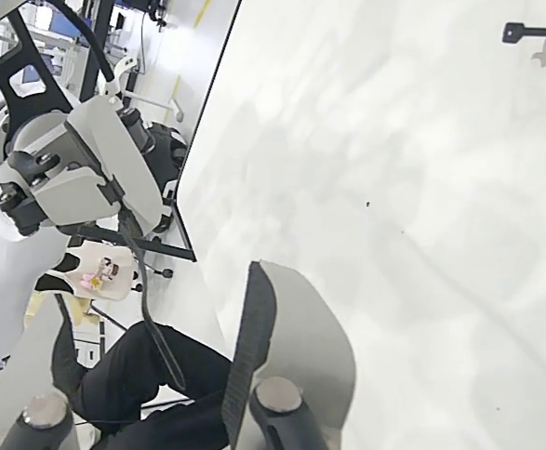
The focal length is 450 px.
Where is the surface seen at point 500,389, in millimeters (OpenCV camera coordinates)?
(79, 59, 172)

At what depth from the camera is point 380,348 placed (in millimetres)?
226

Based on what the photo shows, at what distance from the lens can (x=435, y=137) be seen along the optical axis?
0.774ft

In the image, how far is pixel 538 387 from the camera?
162 mm

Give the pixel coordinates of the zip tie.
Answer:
[153,331]

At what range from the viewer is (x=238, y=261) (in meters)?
0.393

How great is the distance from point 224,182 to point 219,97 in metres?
0.129

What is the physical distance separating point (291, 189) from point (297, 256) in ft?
0.178

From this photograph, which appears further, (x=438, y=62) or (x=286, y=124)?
(x=286, y=124)

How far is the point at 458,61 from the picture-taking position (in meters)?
0.236

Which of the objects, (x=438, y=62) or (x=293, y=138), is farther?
(x=293, y=138)

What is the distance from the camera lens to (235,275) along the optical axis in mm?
388

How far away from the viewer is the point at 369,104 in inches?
11.37

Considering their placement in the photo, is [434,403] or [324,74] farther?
[324,74]

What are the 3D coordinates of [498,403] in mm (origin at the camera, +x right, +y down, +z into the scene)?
(78, 64, 171)

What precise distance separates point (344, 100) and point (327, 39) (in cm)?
6.5

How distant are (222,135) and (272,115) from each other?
11.6 centimetres

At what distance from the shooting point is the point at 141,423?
78.5cm
